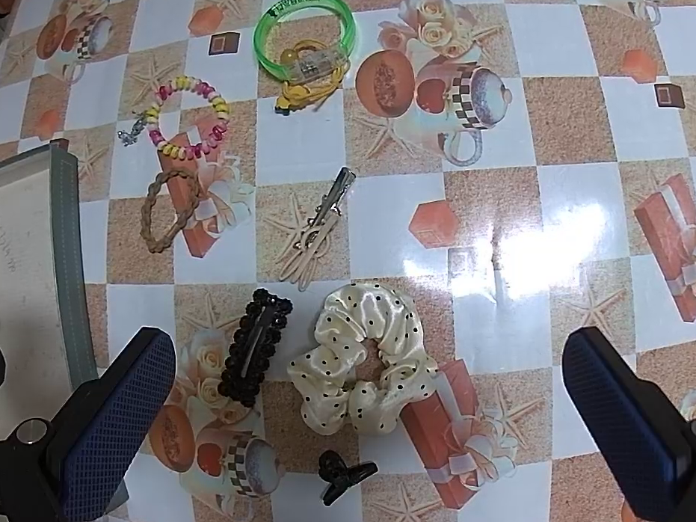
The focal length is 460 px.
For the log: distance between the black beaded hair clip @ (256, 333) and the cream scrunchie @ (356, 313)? 7.0 centimetres
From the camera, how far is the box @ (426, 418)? 27.3 centimetres
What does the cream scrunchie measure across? 7.9 centimetres
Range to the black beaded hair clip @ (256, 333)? 28.7 centimetres
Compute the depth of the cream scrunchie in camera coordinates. 27.2 centimetres
